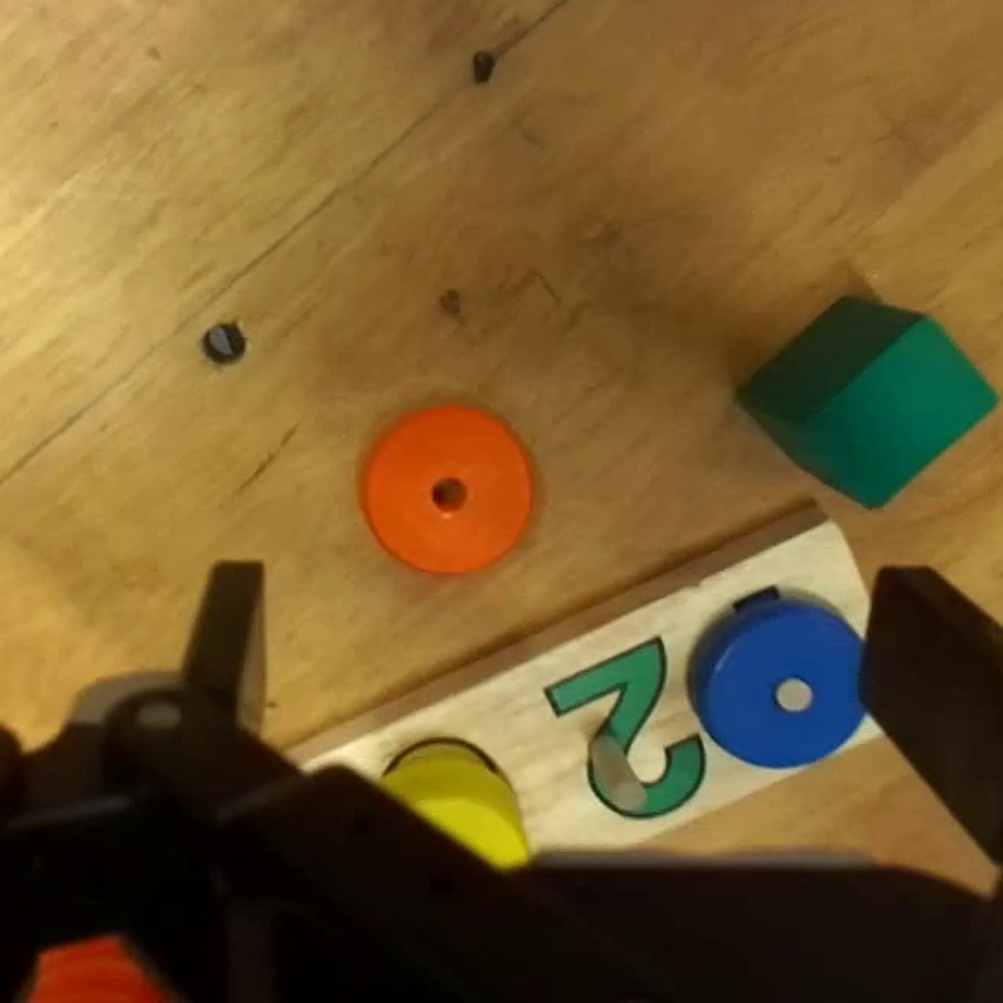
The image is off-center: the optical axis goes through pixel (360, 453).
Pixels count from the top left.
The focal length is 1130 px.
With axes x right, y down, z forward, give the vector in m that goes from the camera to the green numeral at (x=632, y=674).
(0.060, 0.048, 0.249)
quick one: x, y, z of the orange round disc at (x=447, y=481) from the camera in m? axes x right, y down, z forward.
(0.019, 0.006, 0.246)
